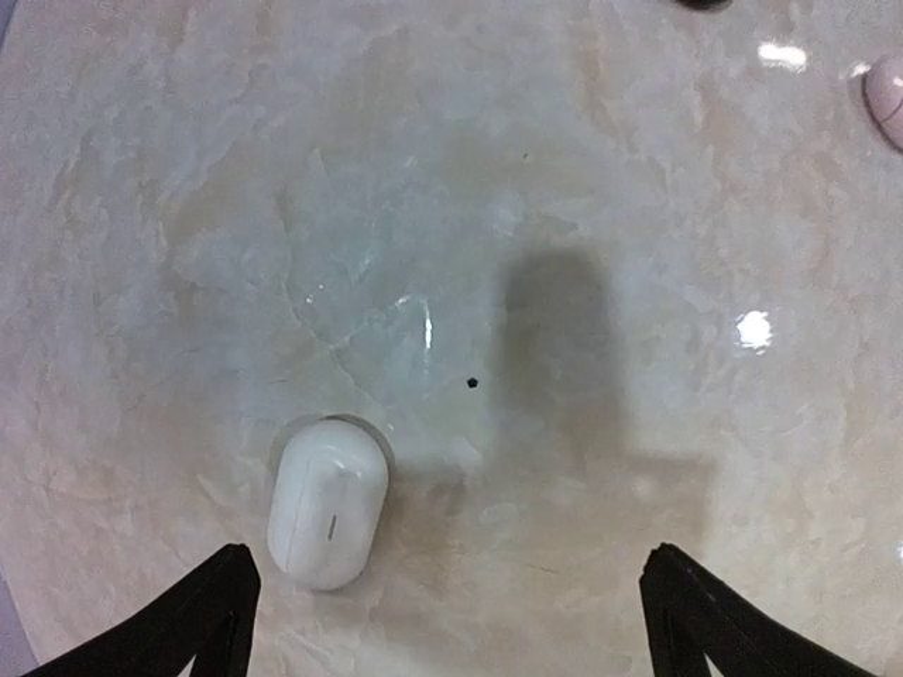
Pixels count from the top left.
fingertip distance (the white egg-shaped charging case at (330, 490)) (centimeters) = 7.4
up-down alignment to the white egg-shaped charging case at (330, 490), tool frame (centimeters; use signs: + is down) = 2.7
